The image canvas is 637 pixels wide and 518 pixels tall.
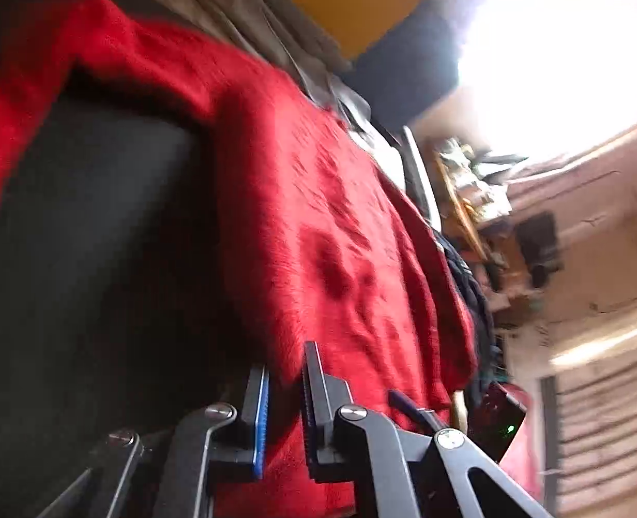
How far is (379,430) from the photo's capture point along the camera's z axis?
0.071 metres

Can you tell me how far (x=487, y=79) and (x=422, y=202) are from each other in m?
0.806

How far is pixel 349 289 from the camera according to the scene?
360 mm

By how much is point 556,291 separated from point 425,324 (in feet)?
9.287

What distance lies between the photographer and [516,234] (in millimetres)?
2209

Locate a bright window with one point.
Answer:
(560,59)

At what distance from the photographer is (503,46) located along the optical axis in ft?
3.175

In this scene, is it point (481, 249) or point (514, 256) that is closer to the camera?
point (481, 249)

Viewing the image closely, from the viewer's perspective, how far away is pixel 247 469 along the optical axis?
66 mm

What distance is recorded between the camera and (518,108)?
1281 mm

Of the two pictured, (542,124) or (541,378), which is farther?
(541,378)

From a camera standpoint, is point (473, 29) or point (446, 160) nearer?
point (473, 29)

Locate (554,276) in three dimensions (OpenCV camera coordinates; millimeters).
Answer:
(2258, 157, 2419)

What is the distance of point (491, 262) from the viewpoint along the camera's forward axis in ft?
6.013

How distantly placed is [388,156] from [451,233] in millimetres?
582

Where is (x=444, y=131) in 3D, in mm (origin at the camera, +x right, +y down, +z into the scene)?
(663, -648, 1457)

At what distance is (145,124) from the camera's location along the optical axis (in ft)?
0.802

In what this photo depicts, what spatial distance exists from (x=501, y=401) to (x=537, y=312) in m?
2.946
